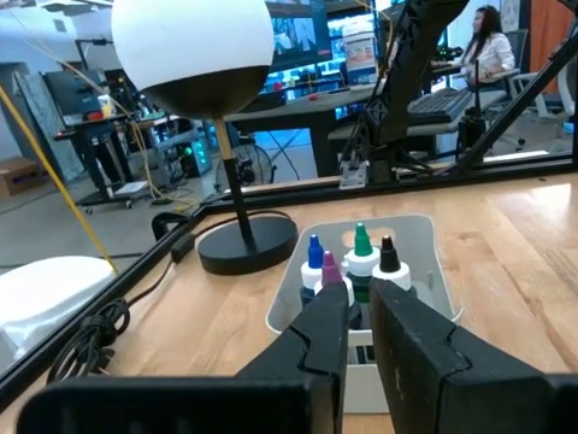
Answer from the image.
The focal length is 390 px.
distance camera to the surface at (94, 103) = 4.05 m.
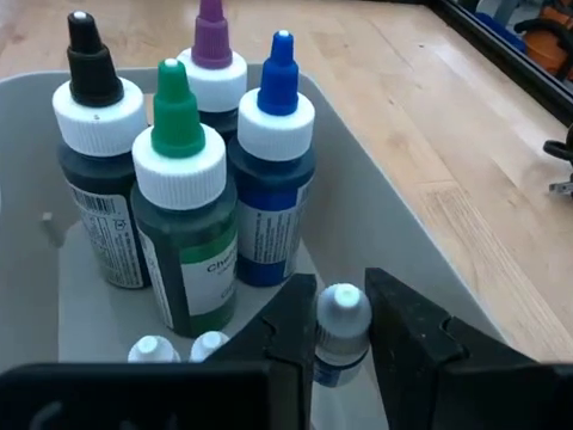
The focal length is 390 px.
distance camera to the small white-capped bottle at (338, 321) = 0.09 m.
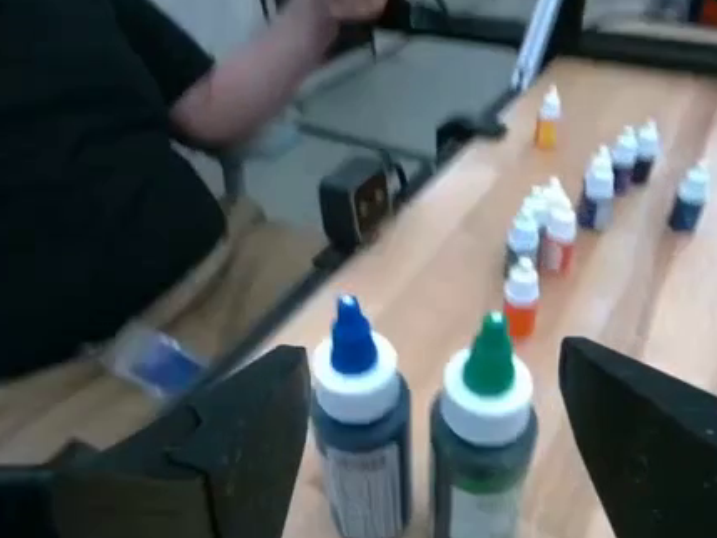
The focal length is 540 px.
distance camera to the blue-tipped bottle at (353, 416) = 0.17 m.
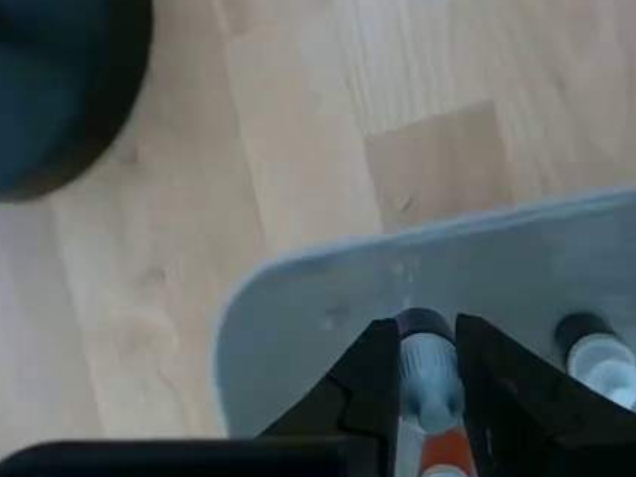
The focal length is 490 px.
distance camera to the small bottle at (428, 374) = 0.09 m.
